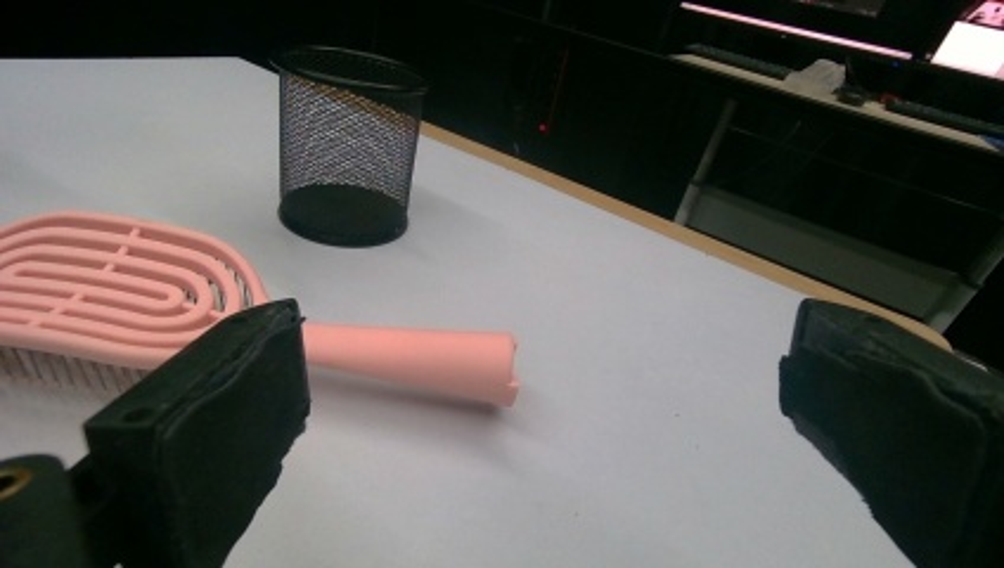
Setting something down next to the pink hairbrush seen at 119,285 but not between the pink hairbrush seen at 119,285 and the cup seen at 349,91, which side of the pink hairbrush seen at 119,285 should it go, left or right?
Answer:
left
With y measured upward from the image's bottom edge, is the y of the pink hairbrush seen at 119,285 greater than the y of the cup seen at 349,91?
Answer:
no
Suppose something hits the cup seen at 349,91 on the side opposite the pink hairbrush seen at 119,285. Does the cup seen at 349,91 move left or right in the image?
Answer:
left
